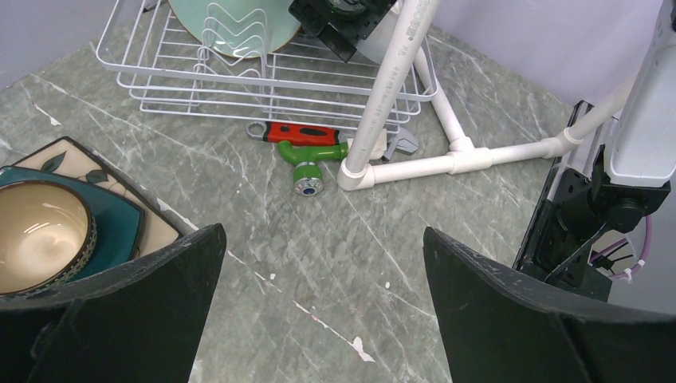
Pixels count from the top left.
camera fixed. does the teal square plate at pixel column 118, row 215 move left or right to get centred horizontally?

right

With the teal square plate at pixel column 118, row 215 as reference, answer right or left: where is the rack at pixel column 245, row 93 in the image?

right

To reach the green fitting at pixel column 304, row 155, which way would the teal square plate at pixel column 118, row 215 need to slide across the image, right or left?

right

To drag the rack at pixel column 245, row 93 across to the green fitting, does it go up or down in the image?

down

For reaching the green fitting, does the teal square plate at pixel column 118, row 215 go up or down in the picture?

up

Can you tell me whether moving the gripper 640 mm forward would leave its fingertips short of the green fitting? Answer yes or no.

no

